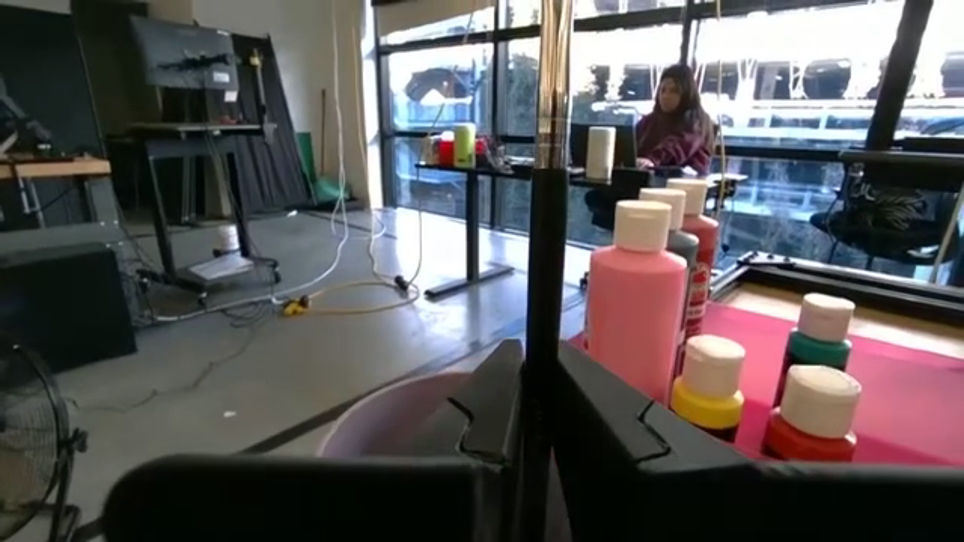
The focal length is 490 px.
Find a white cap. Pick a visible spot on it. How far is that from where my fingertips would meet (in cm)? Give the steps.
Where the fingertips would meet: at (531, 361), depth ≈ 11.0 cm
White cap: at (821, 392), depth ≈ 20.2 cm
Ahead = object depth − fingertip depth = 20.2 − 11.0 = 9.2 cm
Right of the fingertips ≈ 13.0 cm
Down from the fingertips ≈ 3.0 cm
Distance = √(ahead² + right² + down²) = √(9.2² + 13.0² + 3.0²) = 16.2 cm
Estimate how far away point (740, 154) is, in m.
3.100
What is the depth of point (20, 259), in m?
1.873
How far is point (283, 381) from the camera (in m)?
1.968
